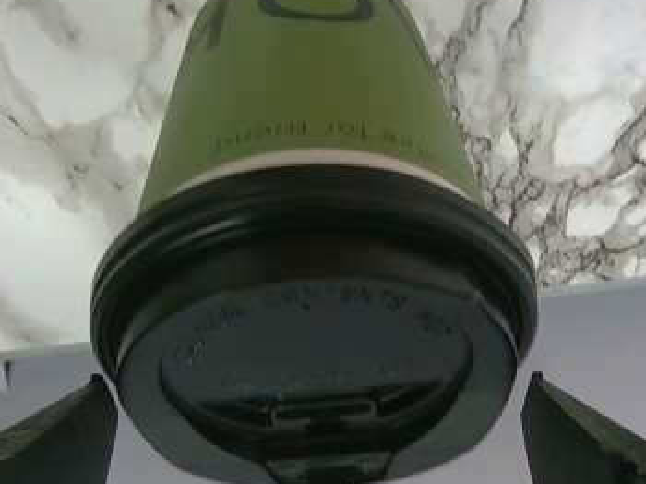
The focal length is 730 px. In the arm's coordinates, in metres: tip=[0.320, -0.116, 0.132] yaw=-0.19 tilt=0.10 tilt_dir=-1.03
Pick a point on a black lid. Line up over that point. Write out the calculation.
Black lid: at (312, 326)
Going straight down, the gripper lands at: (315, 397)
Gap right in the picture ≈ 0.001 m
Gap up in the picture ≈ 0.028 m
Picture right, in the arm's axes = (cos(yaw), sin(yaw)) = (cos(-0.19), sin(-0.19)) = (0.982, -0.189)
Picture up, in the arm's axes = (-sin(yaw), cos(yaw)) = (0.189, 0.982)
Move = gap right · picture right + gap up · picture up = 0.001 · (0.982, -0.189) + 0.028 · (0.189, 0.982) = (0.006, 0.027) m
Goal = tip + move = (0.320, -0.116) + (0.006, 0.027) = (0.326, -0.089) m
Distance to move = √(0.006² + 0.027²) = 0.028 m
Lined up to begin with (within 0.02 m)? 0.028 ≥ 0.02, so no
